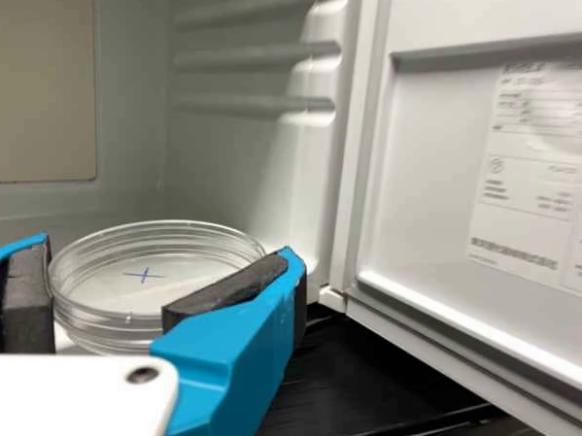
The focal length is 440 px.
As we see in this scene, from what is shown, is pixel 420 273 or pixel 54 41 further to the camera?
pixel 54 41

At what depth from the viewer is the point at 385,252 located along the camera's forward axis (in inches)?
13.08

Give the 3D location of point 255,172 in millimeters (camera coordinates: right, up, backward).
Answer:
(-36, 45, -429)

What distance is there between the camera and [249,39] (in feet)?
1.372

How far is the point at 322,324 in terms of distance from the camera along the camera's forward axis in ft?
1.283

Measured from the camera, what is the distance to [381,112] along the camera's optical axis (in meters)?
0.315

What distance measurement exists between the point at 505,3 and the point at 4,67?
17.41 inches

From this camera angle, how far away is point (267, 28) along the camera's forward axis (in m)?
0.397

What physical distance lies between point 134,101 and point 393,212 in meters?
0.352

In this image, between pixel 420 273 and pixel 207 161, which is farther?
pixel 207 161

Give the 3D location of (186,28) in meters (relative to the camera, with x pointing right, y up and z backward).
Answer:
(-0.118, 0.213, -0.491)

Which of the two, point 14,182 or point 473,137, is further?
point 14,182

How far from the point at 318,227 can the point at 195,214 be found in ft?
0.639

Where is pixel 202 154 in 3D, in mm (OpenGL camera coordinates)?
(-101, 72, -495)

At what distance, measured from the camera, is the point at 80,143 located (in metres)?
0.490

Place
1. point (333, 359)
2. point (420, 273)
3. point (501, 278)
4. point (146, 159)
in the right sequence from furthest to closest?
point (146, 159), point (333, 359), point (420, 273), point (501, 278)

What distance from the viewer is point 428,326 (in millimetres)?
298

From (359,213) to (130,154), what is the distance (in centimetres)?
31.6

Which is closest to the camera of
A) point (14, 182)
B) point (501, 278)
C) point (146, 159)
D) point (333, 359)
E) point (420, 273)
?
point (501, 278)

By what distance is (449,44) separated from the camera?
0.879ft

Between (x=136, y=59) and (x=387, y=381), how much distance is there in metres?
0.435

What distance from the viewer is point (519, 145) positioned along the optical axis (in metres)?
0.242

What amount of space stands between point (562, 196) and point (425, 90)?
0.360 ft
